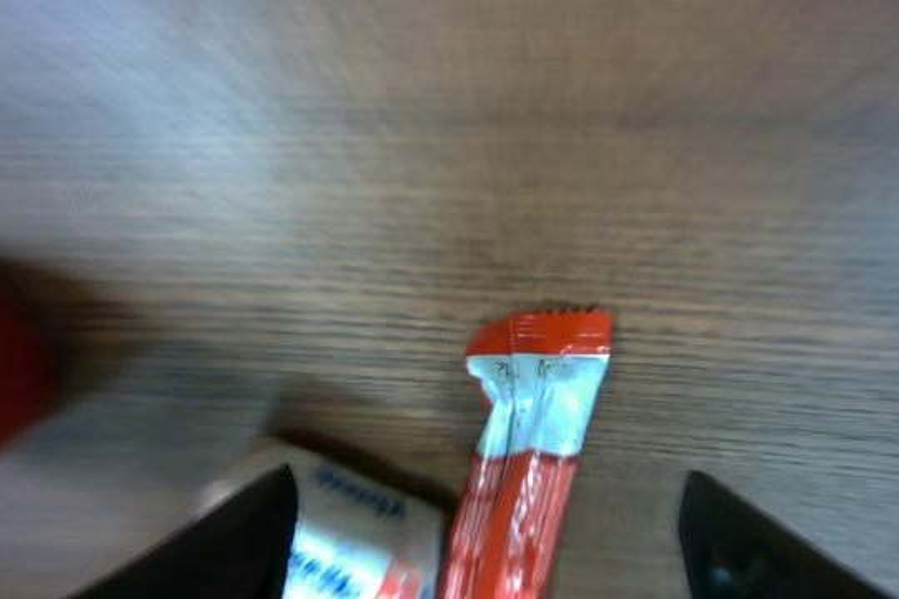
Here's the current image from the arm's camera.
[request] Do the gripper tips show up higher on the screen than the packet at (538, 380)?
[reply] no
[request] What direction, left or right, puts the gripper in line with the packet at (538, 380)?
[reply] right
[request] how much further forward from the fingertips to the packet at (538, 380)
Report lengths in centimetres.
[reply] 2.7 cm
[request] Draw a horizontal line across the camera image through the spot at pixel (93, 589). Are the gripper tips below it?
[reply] no
